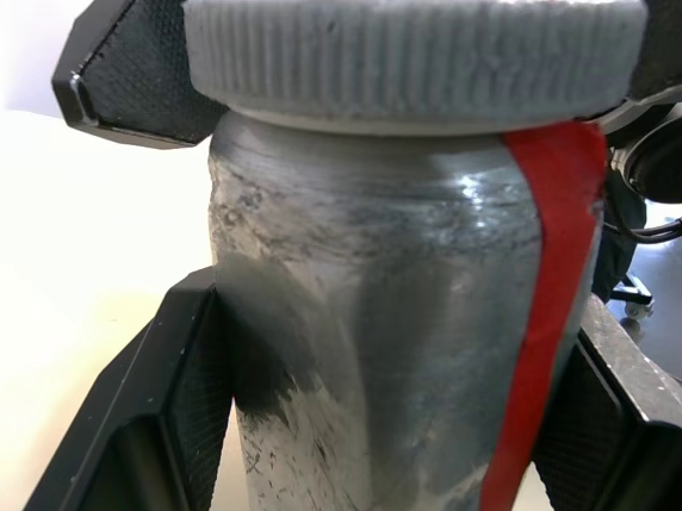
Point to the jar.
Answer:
(409, 354)

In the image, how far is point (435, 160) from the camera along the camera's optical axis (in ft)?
0.182

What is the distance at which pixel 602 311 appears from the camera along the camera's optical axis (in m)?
0.072

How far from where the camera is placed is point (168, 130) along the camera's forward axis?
0.235 feet

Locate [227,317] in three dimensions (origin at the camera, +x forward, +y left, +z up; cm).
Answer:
(7.5, 1.8, -1.0)

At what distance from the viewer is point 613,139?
0.281 m

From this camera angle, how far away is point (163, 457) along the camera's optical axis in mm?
61

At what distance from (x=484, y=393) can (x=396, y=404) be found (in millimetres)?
12

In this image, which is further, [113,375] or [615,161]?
[615,161]

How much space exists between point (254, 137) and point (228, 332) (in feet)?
0.109

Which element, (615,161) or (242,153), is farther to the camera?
(615,161)

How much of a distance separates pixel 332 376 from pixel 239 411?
3.3cm

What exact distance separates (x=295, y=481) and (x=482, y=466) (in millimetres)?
31

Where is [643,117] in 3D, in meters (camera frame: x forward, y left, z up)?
(0.263, -0.171, 0.079)

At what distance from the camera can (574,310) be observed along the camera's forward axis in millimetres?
63

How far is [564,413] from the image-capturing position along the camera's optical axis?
0.069 m

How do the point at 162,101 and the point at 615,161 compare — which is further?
the point at 615,161

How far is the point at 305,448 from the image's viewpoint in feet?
0.234
